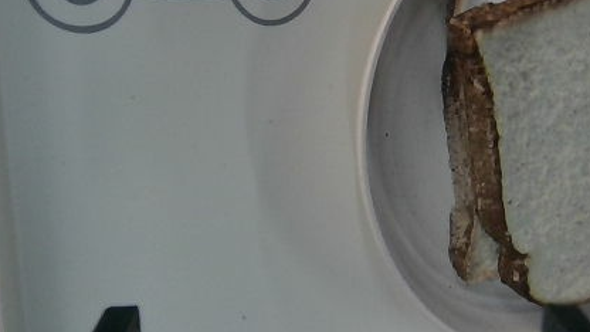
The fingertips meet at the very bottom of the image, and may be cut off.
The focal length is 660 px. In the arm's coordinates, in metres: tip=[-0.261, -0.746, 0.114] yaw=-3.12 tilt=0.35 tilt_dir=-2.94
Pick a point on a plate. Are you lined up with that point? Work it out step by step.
Plate: at (402, 144)
Where the gripper would land: (237, 229)
Offset right in the picture ≈ 0.068 m
Offset up in the picture ≈ 0.029 m
Picture right, in the arm's axes = (cos(yaw), sin(yaw)) = (cos(-3.12), sin(-3.12)) = (-1.000, -0.022)
Picture up, in the arm's axes = (-sin(yaw), cos(yaw)) = (0.022, -1.000)
Move = offset right × picture right + offset up × picture up = 0.068 × (-1.000, -0.022) + 0.029 × (0.022, -1.000) = (-0.067, -0.030) m
New position = tip + move = (-0.261, -0.746) + (-0.067, -0.030) = (-0.328, -0.776) m
Distance to move = √((-0.067)² + (-0.030)²) = 0.073 m
Lined up (within 0.02 m)? 0.073 ≥ 0.02, so no
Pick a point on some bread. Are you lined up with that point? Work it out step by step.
Bread: at (572, 77)
Where the gripper would land: (237, 229)
Offset right in the picture ≈ 0.117 m
Offset up in the picture ≈ 0.054 m
Picture right, in the arm's axes = (cos(yaw), sin(yaw)) = (cos(-3.12), sin(-3.12)) = (-1.000, -0.022)
Picture up, in the arm's axes = (-sin(yaw), cos(yaw)) = (0.022, -1.000)
Move = offset right × picture right + offset up × picture up = 0.117 × (-1.000, -0.022) + 0.054 × (0.022, -1.000) = (-0.116, -0.057) m
New position = tip + move = (-0.261, -0.746) + (-0.116, -0.057) = (-0.377, -0.803) m
Distance to move = √((-0.116)² + (-0.057)²) = 0.129 m
Lined up (within 0.02 m)? 0.129 ≥ 0.02, so no
